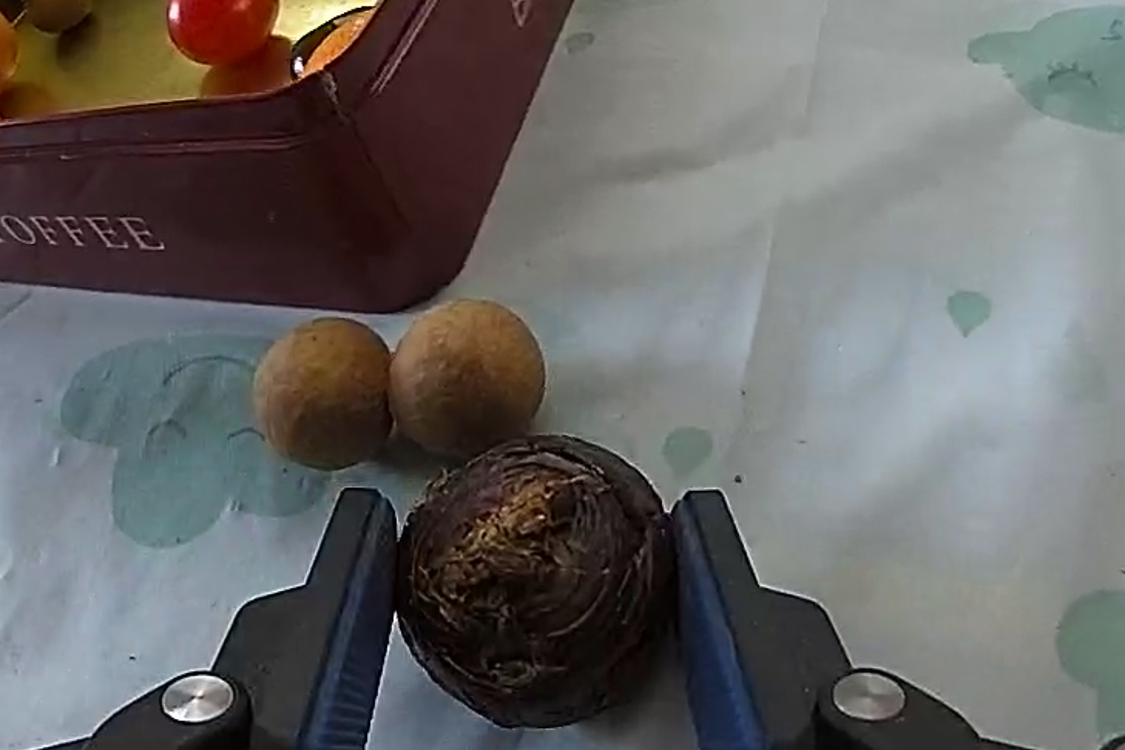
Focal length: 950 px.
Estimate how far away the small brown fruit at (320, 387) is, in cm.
14.6
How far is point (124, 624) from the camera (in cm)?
14.2
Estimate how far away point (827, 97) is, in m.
0.18
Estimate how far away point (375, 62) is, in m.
0.15
